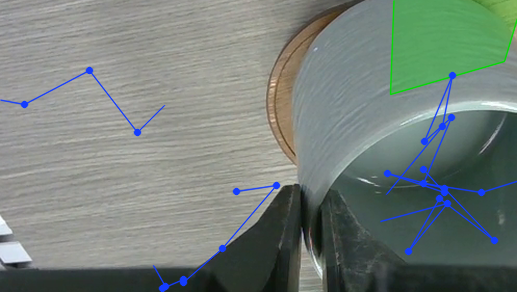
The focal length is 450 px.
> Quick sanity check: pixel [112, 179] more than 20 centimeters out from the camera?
yes
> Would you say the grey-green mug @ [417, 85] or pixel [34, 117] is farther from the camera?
Pixel [34, 117] sits farther back.
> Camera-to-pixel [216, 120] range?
Around 26.2 centimeters.
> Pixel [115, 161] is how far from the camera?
Looks like 29.2 centimeters.
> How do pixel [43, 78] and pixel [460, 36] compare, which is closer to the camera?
Pixel [460, 36] is nearer.
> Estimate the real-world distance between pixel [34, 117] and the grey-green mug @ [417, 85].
Best guess: 24.3 centimeters.
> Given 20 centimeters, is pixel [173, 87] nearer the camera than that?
no
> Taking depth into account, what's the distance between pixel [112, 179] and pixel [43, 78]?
My estimate is 7.3 centimeters.
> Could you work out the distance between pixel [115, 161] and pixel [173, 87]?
Estimated: 7.0 centimeters.
